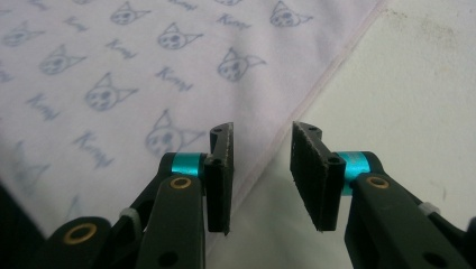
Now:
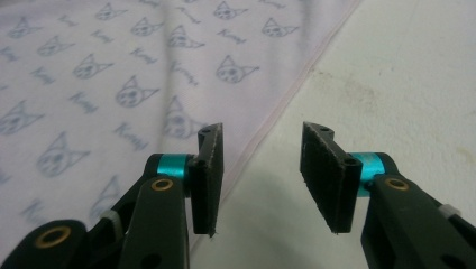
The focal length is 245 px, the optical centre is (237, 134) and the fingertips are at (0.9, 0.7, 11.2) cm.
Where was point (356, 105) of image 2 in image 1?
[435, 42]
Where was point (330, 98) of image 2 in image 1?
[407, 35]
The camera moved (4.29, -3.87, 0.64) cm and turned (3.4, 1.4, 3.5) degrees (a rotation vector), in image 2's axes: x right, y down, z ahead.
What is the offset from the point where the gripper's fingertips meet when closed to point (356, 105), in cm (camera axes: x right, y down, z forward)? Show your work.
Same point in image 1: (435, 42)
Lens distortion: small
Without the rotation = (435, 42) rotated by (-3.4, -1.4, -3.5) degrees = (416, 49)
Parallax in x = 416 - 356 = 60 px
Pixels from centre = 416 - 237 = 179 px
Depth = (focal length * move right - pixels from centre * move ahead) / parallax = (245 * 4.29 - 179 * 0.64) / 60 = (1051.05 - 114.56) / 60 = 936.49 / 60 = 15.6 cm
Right of the camera = (x - centre x) * depth / focal length = (356 - 237) * 15.6 / 245 = 7.6 cm
Down from the camera = (y - centre y) * depth / focal length = (105 - 134) * 15.6 / 245 = -1.8 cm
From the fingertips = (right, down, depth) - fingertips = (7.6, -1.8, 15.6) - (0.9, 0.7, 11.2) = (6.7, -2.5, 4.4) cm
Is that point where the fingertips would close? no
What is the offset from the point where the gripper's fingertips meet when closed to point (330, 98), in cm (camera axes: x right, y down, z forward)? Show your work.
Same point in image 1: (407, 35)
Lens distortion: small
Without the rotation = (407, 35) rotated by (-3.4, -1.4, -3.5) degrees = (389, 43)
Parallax in x = 389 - 330 = 59 px
Pixels from centre = 389 - 237 = 152 px
Depth = (focal length * move right - pixels from centre * move ahead) / parallax = (245 * 4.29 - 152 * 0.64) / 59 = (1051.05 - 97.28) / 59 = 953.77 / 59 = 16.2 cm
Right of the camera = (x - centre x) * depth / focal length = (330 - 237) * 16.2 / 245 = 6.1 cm
Down from the camera = (y - centre y) * depth / focal length = (98 - 134) * 16.2 / 245 = -2.4 cm
From the fingertips = (right, down, depth) - fingertips = (6.1, -2.4, 16.2) - (0.9, 0.7, 11.2) = (5.2, -3.1, 5.0) cm
Is that point where the fingertips would close? no
